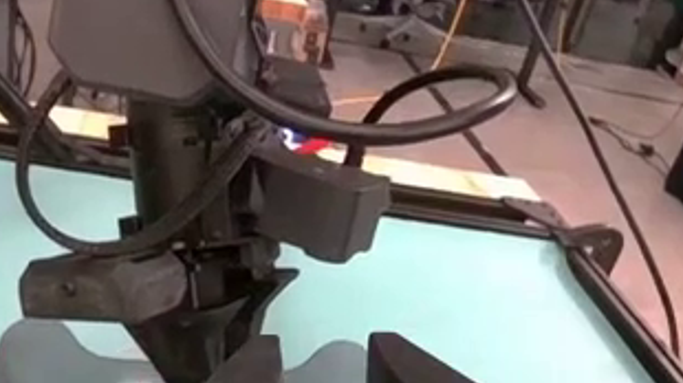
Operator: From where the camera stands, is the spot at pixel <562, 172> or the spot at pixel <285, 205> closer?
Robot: the spot at pixel <285, 205>
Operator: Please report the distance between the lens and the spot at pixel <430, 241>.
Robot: 681 mm
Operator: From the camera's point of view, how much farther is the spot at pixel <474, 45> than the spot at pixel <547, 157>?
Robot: 1068 mm
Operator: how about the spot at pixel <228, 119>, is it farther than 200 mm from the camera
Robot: yes
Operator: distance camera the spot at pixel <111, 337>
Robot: 458 mm
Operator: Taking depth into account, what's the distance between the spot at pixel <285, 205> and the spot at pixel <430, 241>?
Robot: 421 mm
